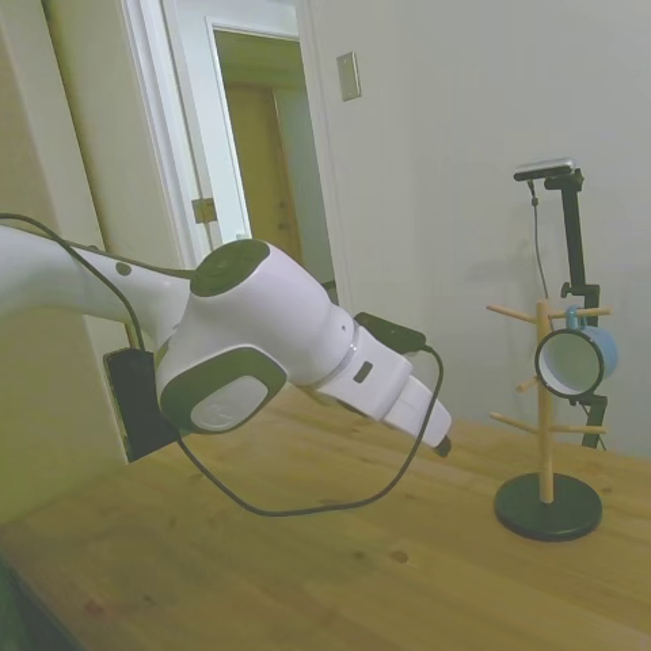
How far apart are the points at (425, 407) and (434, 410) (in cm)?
1.3
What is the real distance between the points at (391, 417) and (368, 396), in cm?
3.1
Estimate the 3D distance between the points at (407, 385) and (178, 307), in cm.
23.0
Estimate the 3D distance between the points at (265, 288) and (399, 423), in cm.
17.6
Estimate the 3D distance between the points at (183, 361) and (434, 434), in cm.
24.2
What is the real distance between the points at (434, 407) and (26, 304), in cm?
36.3
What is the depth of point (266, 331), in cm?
44.0
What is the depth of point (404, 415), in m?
0.490
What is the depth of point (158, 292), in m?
0.514
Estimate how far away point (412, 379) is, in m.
0.497
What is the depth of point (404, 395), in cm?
49.2
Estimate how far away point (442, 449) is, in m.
0.617
